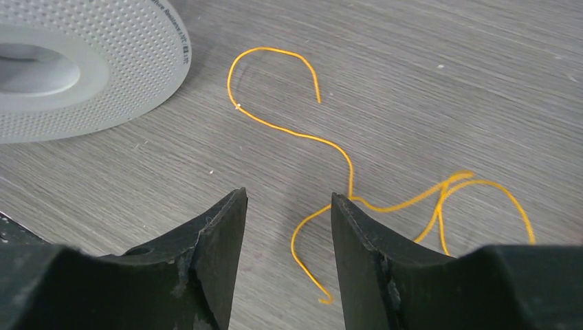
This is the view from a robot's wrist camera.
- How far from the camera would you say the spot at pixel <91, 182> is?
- about 27.4 centimetres
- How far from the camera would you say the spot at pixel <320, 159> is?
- about 24.7 centimetres
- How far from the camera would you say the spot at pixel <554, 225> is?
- about 21.8 centimetres
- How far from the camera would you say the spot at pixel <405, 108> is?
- about 24.2 centimetres
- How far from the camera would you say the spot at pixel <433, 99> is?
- about 24.0 centimetres
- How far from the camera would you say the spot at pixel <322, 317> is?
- about 23.4 centimetres
